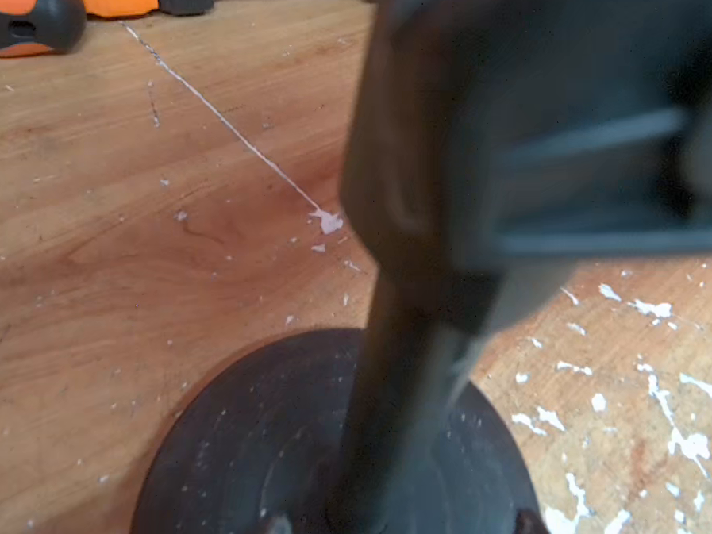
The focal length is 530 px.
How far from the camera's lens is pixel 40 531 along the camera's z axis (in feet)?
0.497

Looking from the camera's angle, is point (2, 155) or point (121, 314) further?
point (2, 155)

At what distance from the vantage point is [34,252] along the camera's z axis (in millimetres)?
198

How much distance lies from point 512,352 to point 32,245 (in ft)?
0.586

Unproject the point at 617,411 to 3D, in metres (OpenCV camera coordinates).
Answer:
(0.098, 0.050, 0.194)

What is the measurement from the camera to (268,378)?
172mm

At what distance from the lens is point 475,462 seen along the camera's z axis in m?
0.164

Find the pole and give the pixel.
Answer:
(394, 401)

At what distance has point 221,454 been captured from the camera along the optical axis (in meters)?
0.157

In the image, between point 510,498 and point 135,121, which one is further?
point 135,121

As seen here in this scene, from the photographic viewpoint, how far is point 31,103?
240mm

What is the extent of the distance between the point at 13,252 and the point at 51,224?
0.015 metres

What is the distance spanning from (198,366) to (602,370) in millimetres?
149

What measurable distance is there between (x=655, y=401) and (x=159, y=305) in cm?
18.6

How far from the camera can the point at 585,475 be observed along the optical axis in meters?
0.179

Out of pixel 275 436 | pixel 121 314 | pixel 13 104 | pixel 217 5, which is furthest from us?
pixel 217 5

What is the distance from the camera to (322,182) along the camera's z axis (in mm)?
238

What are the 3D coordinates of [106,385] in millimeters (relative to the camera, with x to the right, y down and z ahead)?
(-76, 34, 175)
